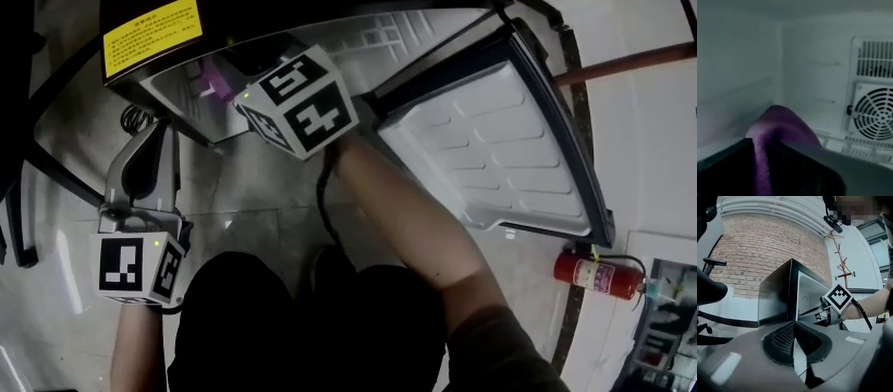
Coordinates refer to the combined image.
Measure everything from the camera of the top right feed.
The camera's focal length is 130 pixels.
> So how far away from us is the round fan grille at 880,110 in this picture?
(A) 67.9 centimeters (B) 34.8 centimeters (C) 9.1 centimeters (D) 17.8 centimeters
D
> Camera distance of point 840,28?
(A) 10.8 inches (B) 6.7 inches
B
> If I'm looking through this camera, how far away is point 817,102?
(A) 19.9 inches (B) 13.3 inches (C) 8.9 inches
C
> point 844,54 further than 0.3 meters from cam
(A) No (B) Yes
A
